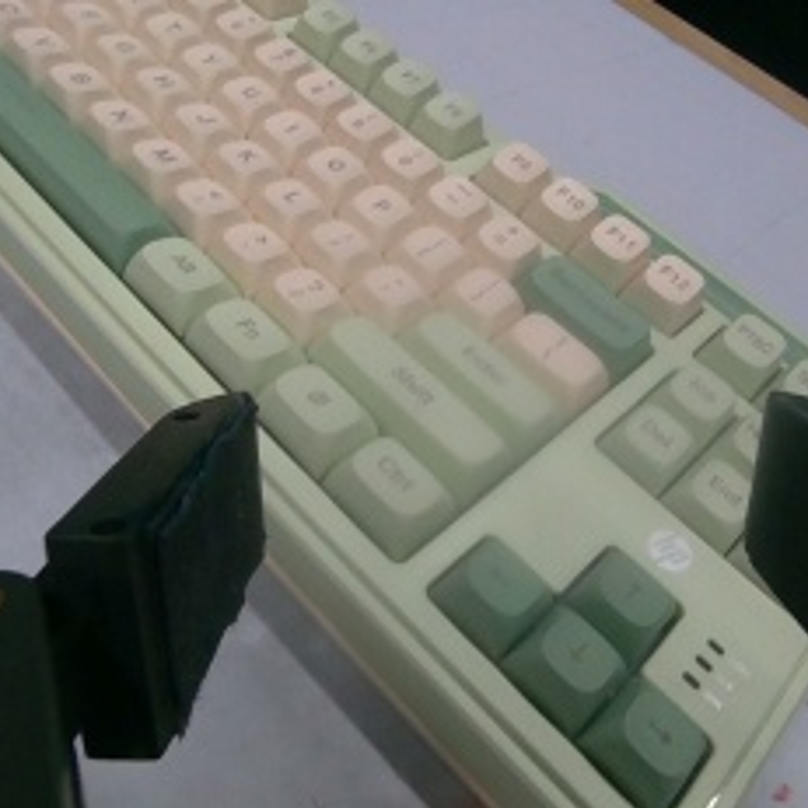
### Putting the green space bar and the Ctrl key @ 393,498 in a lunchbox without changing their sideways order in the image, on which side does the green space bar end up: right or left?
Left

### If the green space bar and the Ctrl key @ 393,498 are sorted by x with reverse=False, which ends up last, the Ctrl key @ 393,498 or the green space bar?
The Ctrl key

